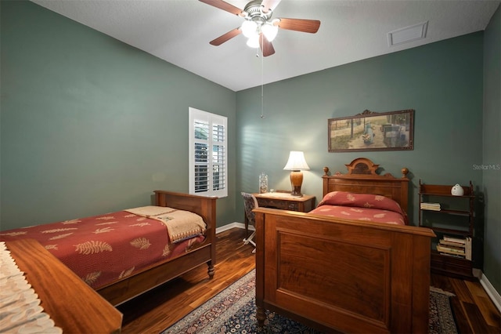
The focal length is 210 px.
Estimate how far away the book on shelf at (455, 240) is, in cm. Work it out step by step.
Endpoints: (442, 238), (465, 241)
Real span ≈ 27.0 cm
Span in the image = √((465 − 442)² + (241 − 238)²) = 23 px
Depth = focal length × real span / span in the image = 210 × 27.0 / 23 = 246.5 cm
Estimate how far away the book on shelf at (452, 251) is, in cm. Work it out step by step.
Endpoints: (436, 248), (464, 252)
Real span ≈ 33.0 cm
Span in the image = √((464 − 436)² + (252 − 248)²) = 28 px
Depth = focal length × real span / span in the image = 210 × 33.0 / 28 = 247.5 cm
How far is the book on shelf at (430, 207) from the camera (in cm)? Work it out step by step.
Endpoints: (420, 206), (440, 207)
Real span ≈ 24.9 cm
Span in the image = √((440 − 420)² + (207 − 206)²) = 20 px
Depth = focal length × real span / span in the image = 210 × 24.9 / 20 = 261.4 cm
